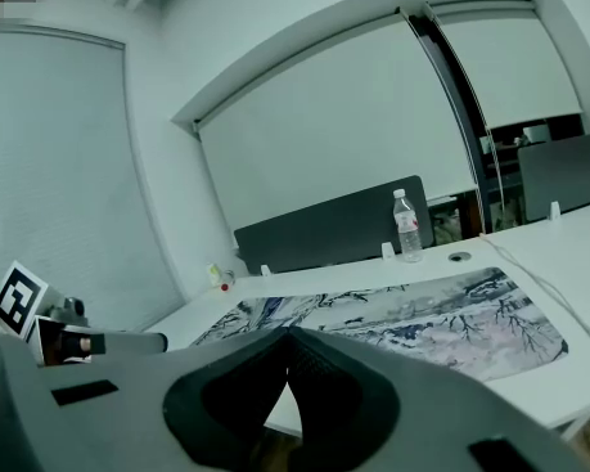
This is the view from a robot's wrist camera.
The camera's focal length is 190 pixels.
Prompt: Looking at this photo, what's the depth of the surface at (x=185, y=157) (inches)? Format: JSON
Response: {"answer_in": 39.7}

Prompt: mat visible? Format: JSON
Response: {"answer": true}

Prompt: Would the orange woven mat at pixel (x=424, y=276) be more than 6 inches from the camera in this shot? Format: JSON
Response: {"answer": null}

Prompt: Please report the distance between the lens and the surface at (x=278, y=190). Measure in inches. Format: JSON
Response: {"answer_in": 37.6}

